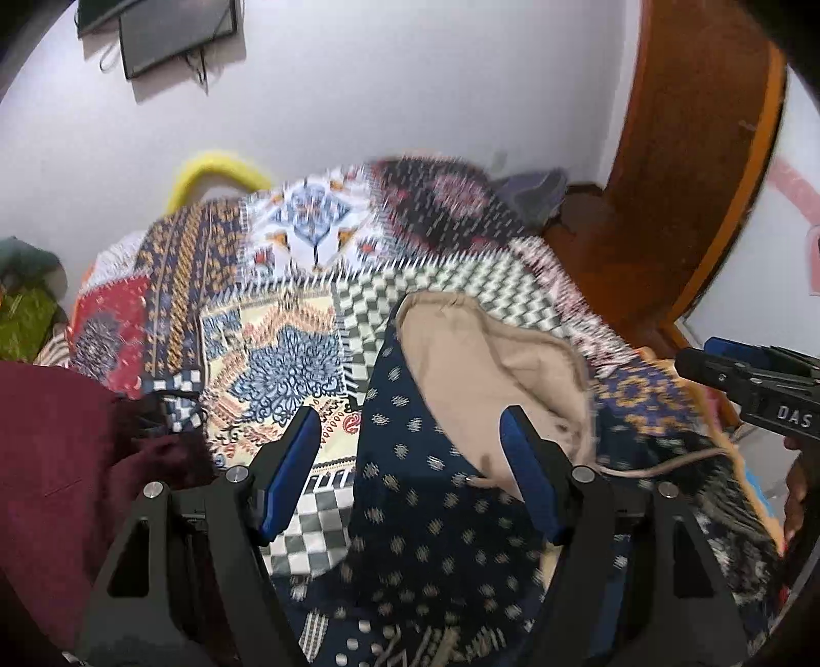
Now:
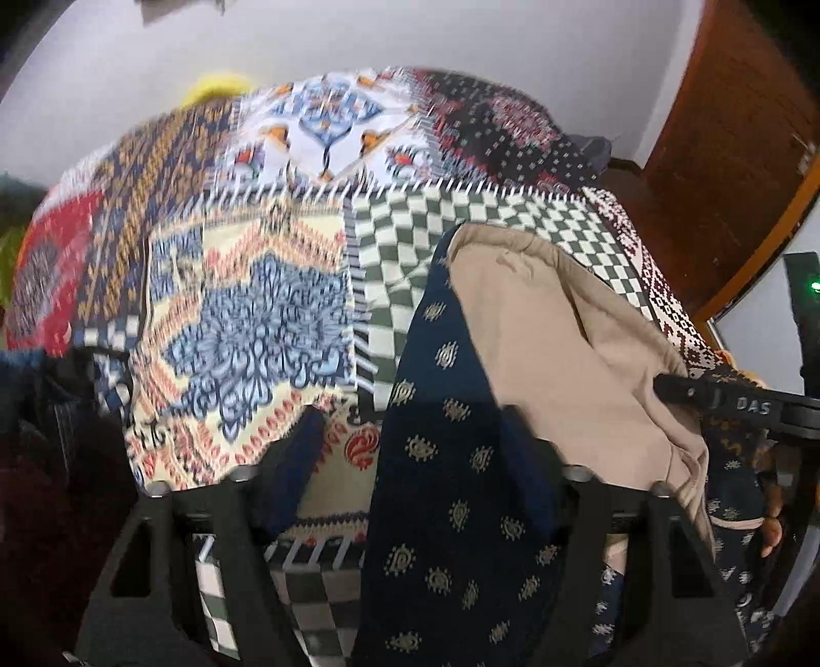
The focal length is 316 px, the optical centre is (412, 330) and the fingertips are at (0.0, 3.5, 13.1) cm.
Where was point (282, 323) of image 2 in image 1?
[303, 367]
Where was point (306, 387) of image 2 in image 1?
[321, 397]
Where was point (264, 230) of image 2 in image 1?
[282, 309]
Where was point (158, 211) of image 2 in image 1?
[199, 295]
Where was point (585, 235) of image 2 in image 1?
[505, 283]
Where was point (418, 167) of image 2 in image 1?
[379, 253]
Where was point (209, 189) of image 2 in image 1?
[240, 282]
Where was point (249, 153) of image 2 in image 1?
[263, 255]
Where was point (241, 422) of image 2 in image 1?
[286, 420]
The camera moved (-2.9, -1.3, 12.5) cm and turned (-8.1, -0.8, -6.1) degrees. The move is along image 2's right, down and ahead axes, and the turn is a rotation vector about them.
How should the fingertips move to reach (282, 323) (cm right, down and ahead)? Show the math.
Same point in image 1: (303, 367)
Lens distortion: small
Without the rotation = (303, 367) rotated by (8.1, 0.8, 6.1) degrees = (307, 311)
Shift in x = 307 − 282 = 25 px
Pixels from centre = 307 − 412 = -105 px
Depth = (focal length × move right − pixels from centre × move ahead) / shift = (316 × (-2.9) − (-105) × 12.5) / 25 = (-916.4 − (-1312.5)) / 25 = 396.1 / 25 = 15.8 cm
Right of the camera ≈ -6.9 cm
Down from the camera ≈ -0.4 cm
Offset = (right, down, depth) − fingertips = (-6.9, -0.4, 15.8) − (0.0, 3.5, 13.1) = (-6.9, -3.9, 2.7) cm
Between the fingers? no
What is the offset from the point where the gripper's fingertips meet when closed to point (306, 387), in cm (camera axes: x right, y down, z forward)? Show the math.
Same point in image 1: (321, 397)
Lens distortion: small
Without the rotation = (321, 397) rotated by (8.1, 0.8, 6.1) degrees = (323, 342)
Shift in y = 342 − 387 = -45 px
Pixels from centre = 342 − 330 = 12 px
Depth = (focal length × move down − pixels from centre × move ahead) / shift = (316 × (-1.3) − 12 × 12.5) / (-45) = (-410.8 − 150) / (-45) = -560.8 / (-45) = 12.5 cm
Right of the camera ≈ -4.4 cm
Down from the camera ≈ 2.4 cm
Offset = (right, down, depth) − fingertips = (-4.4, 2.4, 12.5) − (0.0, 3.5, 13.1) = (-4.4, -1.1, -0.6) cm
Between the fingers? maybe
